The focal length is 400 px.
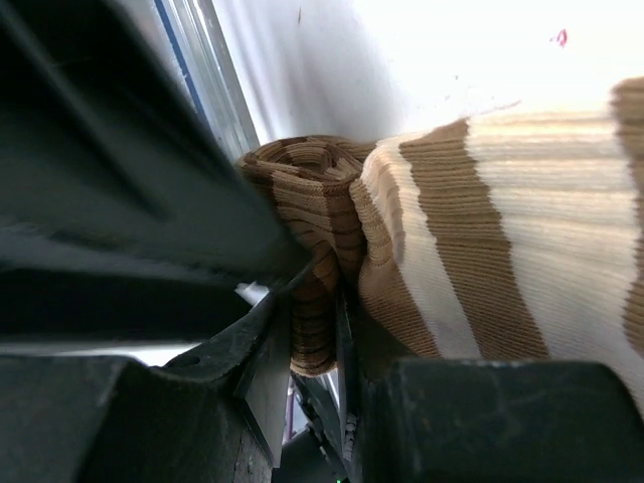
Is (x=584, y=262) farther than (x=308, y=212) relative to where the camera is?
No

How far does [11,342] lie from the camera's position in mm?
95

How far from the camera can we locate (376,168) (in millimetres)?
96

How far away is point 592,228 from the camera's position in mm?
60

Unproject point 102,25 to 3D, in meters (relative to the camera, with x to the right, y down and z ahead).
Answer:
(-0.050, -0.047, 0.085)

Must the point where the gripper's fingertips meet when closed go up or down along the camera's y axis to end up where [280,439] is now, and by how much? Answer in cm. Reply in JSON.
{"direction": "down", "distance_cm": 3.8}

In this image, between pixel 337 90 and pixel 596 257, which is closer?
pixel 596 257

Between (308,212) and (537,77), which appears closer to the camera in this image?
(537,77)

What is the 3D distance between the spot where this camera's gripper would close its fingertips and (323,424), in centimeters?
23.4

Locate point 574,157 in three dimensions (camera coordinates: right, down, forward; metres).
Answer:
(0.035, -0.012, 0.057)

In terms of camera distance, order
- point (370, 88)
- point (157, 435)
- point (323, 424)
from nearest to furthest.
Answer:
point (157, 435) → point (370, 88) → point (323, 424)

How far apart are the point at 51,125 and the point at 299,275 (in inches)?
2.40

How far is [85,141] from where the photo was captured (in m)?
0.078

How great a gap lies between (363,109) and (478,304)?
6.0 centimetres

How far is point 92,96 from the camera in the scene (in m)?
0.085

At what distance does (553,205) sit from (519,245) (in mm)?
12

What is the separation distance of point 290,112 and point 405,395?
135mm

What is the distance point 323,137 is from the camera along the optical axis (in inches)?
4.99

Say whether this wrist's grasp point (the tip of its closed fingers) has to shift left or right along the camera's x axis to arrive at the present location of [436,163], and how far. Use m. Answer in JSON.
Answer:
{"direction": "right", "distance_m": 0.027}

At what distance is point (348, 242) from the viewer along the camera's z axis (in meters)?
0.117

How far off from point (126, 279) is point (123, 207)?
4.6 cm

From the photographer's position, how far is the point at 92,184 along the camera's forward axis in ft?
0.250

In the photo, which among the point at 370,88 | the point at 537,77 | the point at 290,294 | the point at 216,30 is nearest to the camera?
the point at 537,77

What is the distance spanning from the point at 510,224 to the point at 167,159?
7.3 centimetres

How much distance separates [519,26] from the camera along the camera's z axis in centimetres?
6.3

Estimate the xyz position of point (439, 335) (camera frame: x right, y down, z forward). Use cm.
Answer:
(3.0, 2.6, 10.8)

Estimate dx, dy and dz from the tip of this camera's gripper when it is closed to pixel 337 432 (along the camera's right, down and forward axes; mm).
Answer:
(11, 141, 176)
